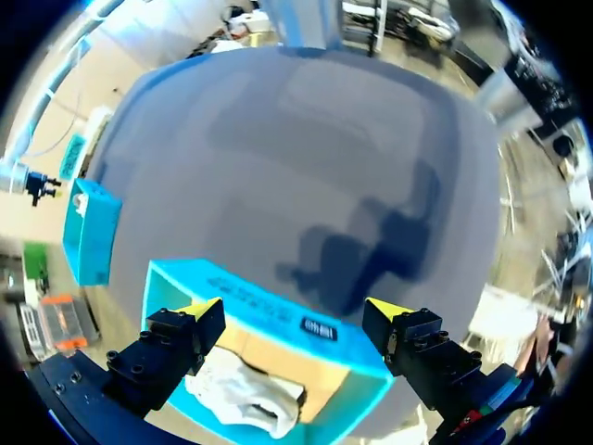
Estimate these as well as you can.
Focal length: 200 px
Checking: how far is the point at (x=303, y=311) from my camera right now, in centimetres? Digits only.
30.4
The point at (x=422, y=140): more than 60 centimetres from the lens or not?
no
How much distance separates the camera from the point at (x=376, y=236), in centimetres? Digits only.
31.7
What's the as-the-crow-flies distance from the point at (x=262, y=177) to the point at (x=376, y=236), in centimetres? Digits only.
23.7
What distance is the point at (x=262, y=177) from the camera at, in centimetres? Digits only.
36.5
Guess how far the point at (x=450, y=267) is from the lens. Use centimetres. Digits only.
28.3
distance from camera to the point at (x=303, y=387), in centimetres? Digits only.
29.5
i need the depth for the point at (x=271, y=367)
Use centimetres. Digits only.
31.8
